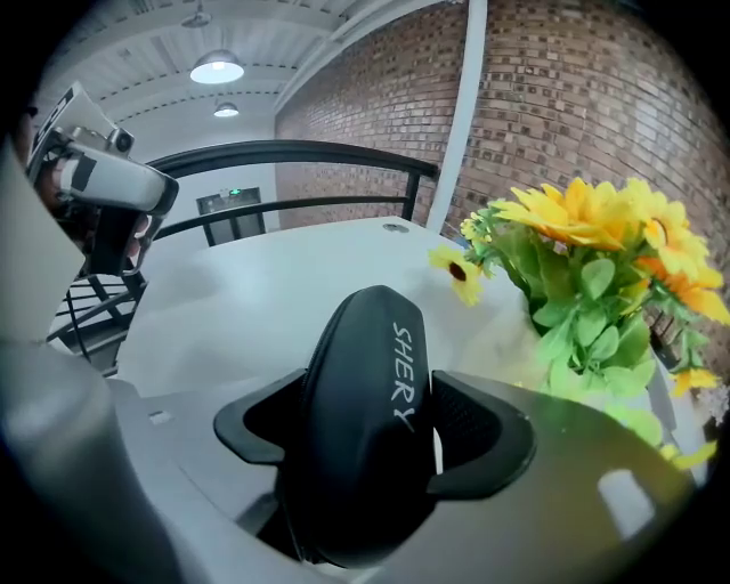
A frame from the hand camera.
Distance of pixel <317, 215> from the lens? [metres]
2.492 m from the camera.

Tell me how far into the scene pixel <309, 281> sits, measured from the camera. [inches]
Close to 8.3 in.

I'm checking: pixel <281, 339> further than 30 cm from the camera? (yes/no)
no

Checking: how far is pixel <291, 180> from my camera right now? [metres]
It's about 3.094 m away.

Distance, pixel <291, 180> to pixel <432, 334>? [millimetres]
It's about 4076 mm.

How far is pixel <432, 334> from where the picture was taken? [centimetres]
Around 16.1 cm.

